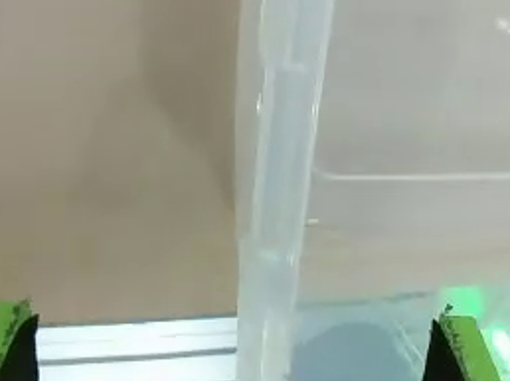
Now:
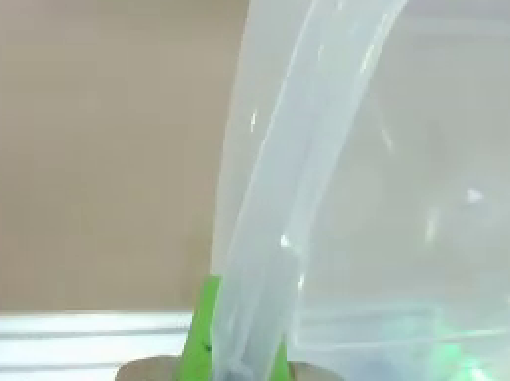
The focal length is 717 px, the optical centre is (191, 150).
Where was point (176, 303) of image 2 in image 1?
out of view
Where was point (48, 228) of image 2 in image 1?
out of view
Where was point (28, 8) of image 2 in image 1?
out of view
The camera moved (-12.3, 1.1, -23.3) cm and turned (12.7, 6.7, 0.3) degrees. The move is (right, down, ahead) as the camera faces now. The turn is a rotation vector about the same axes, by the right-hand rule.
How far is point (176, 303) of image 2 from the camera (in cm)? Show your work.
Match in image 1: out of view, so can't triangulate
Depth by eye: about 42.8 cm
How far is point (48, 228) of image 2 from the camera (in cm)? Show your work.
Match in image 1: out of view, so can't triangulate
Depth by eye: about 39.6 cm
